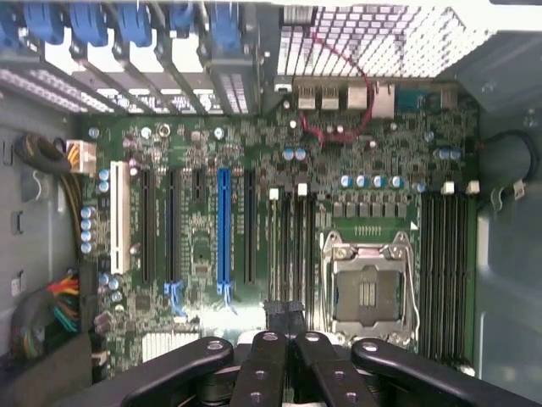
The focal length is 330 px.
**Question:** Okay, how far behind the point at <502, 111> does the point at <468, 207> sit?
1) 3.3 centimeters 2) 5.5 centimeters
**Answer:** 2

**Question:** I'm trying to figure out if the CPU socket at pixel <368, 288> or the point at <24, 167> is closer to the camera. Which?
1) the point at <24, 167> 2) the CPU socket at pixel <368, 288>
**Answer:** 1

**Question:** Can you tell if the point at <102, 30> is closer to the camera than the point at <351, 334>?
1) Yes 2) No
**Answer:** 1

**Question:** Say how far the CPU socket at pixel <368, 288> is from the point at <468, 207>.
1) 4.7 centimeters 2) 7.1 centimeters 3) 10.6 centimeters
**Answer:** 3

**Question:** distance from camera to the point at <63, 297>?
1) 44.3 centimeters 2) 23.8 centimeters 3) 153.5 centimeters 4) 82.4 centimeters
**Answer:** 2

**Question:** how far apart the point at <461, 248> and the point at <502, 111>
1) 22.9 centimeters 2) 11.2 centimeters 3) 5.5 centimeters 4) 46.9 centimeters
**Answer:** 2

